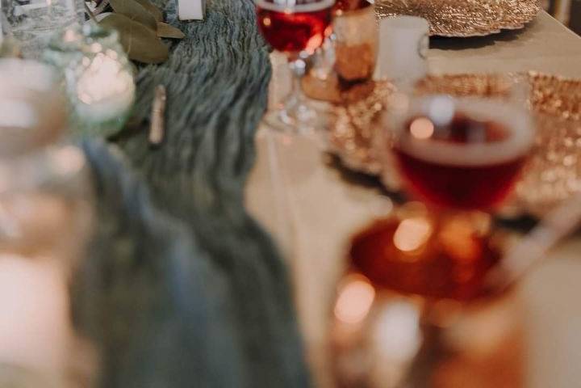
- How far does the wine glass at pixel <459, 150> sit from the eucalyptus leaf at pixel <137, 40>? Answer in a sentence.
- It's about 483 millimeters.
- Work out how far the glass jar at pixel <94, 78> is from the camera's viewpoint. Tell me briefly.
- 869 millimeters.
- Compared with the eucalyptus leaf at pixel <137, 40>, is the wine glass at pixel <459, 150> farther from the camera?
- No
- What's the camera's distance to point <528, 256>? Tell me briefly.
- Roughly 729 millimeters from the viewpoint.
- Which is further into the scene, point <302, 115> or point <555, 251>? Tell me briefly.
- Point <302, 115>.
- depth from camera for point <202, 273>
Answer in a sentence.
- It's roughly 702 millimeters from the lens.
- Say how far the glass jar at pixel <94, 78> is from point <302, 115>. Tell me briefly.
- Roughly 183 millimeters.
